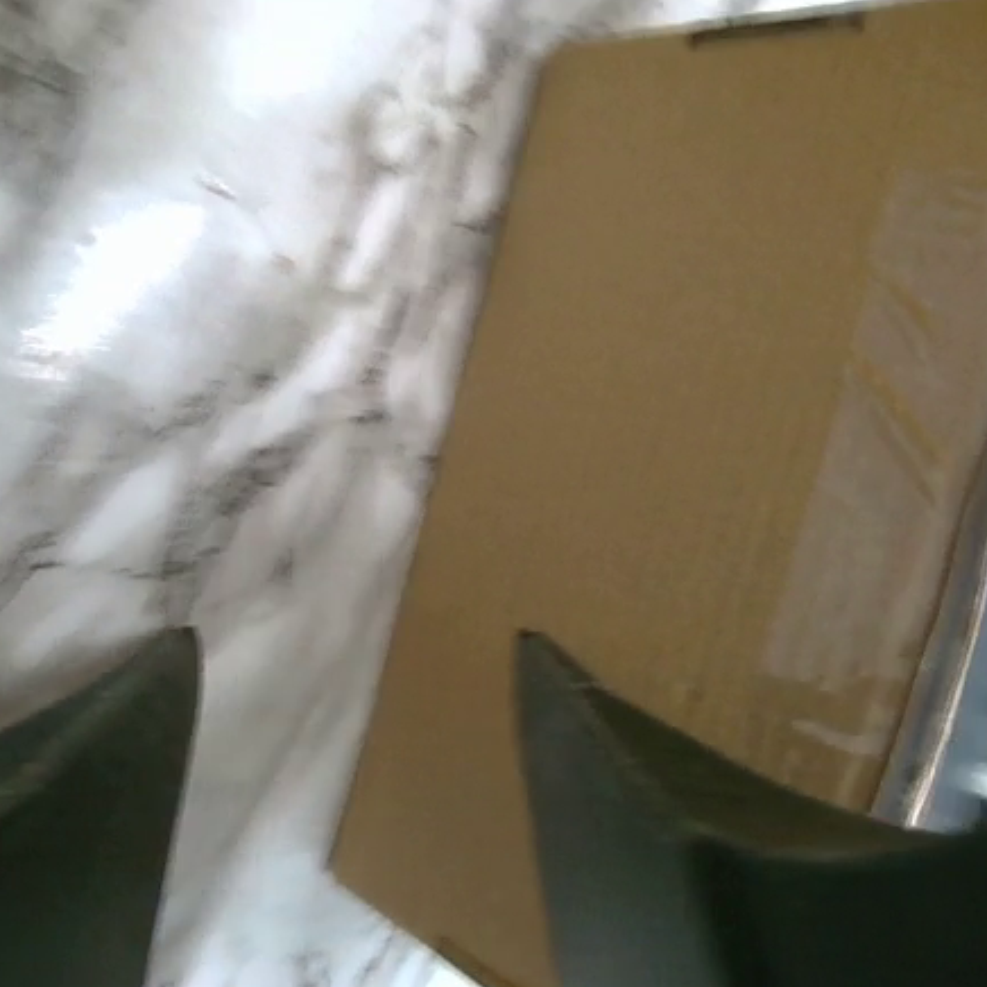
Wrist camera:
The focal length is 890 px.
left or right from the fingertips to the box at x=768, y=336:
right
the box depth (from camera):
14.4 centimeters
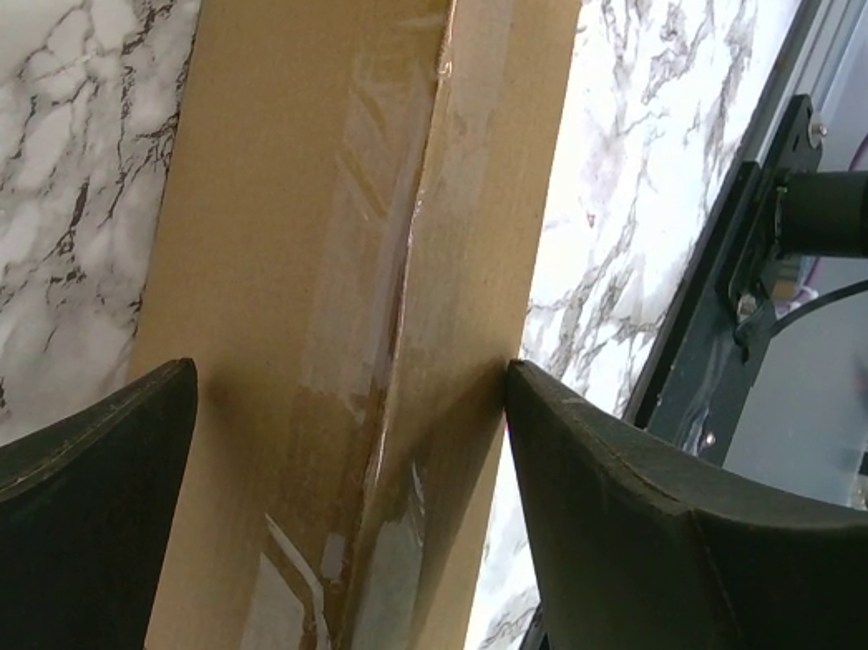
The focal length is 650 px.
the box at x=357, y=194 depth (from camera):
12.3 centimeters
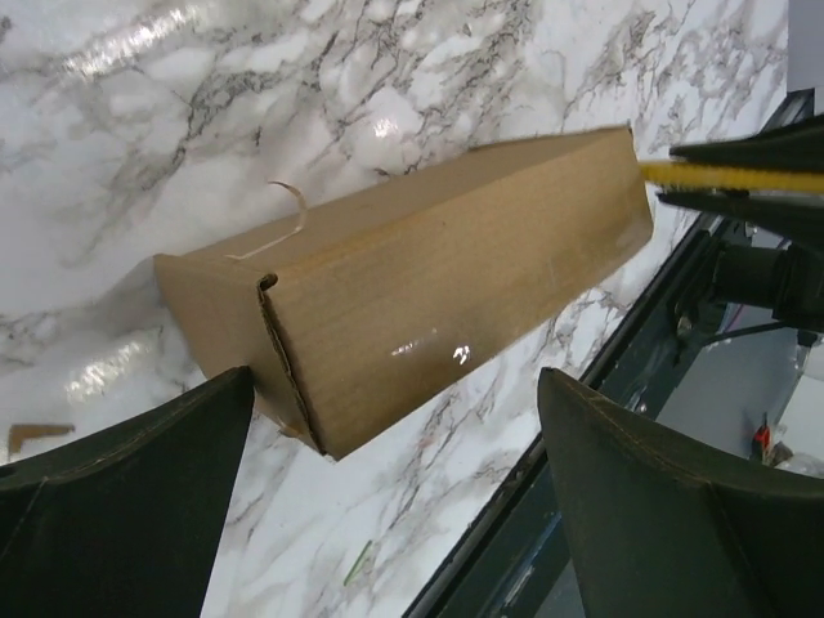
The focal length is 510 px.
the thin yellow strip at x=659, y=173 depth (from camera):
22.0 centimeters
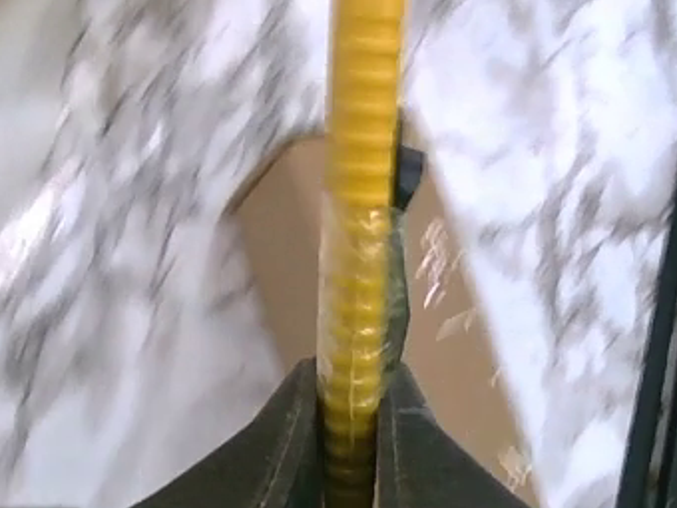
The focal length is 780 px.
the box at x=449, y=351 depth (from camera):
28.1 centimeters
